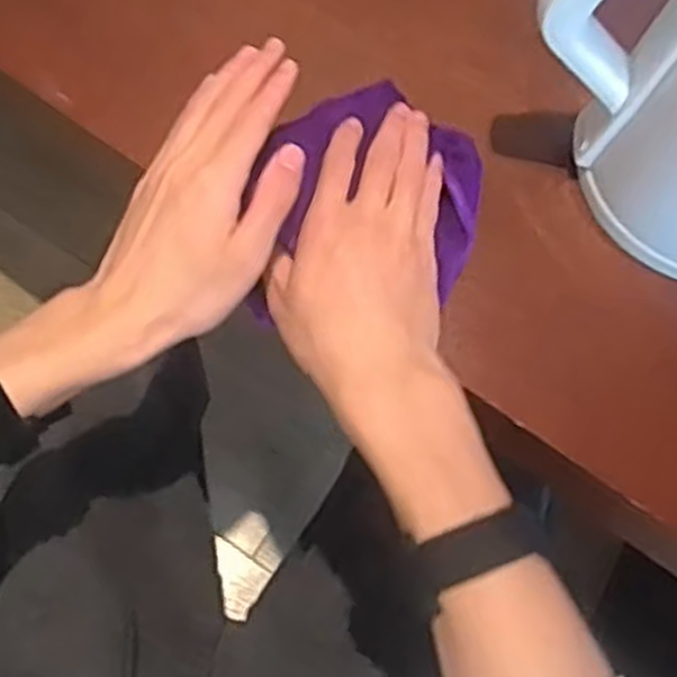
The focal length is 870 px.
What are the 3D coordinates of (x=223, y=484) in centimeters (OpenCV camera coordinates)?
(-15.5, 18.6, 115.2)

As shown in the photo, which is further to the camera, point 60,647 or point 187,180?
point 60,647

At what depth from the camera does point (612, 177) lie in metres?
0.52

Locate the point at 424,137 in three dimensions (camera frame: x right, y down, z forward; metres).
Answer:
(0.048, -0.119, 0.514)

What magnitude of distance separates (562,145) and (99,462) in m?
0.39

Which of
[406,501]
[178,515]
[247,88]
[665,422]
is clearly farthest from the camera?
[178,515]

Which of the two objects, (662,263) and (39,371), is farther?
(662,263)

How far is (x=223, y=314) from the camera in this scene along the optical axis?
0.43m

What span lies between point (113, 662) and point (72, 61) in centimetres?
37.3

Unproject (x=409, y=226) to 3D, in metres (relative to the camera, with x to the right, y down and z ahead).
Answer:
(0.037, -0.062, 0.482)

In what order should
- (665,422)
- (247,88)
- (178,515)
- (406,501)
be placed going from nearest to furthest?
(406,501), (247,88), (665,422), (178,515)

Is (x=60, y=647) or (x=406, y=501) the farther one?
(x=60, y=647)

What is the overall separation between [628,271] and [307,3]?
26.9 centimetres

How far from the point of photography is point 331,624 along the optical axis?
646 mm

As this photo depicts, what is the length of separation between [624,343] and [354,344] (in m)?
0.17

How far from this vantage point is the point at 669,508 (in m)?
0.51

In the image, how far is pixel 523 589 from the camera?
15.07 inches

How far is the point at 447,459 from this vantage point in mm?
410

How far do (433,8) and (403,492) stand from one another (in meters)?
0.34

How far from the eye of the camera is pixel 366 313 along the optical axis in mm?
439

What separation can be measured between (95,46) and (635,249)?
35.6 centimetres

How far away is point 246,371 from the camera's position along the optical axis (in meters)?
1.15

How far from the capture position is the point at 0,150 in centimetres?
133.7
